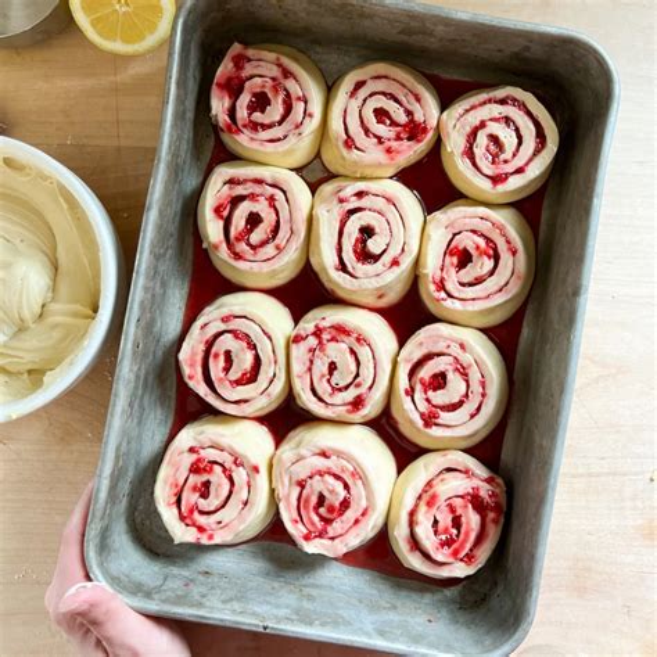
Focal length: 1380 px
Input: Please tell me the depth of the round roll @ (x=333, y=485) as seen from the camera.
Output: about 78.2 cm
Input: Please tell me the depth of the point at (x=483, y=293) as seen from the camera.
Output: about 79.3 cm
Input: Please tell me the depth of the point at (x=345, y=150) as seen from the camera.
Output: about 79.6 cm
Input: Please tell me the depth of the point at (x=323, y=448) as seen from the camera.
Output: about 78.3 cm
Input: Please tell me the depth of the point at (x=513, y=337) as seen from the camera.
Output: about 81.4 cm
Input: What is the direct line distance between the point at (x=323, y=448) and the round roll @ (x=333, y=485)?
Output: about 2.2 cm
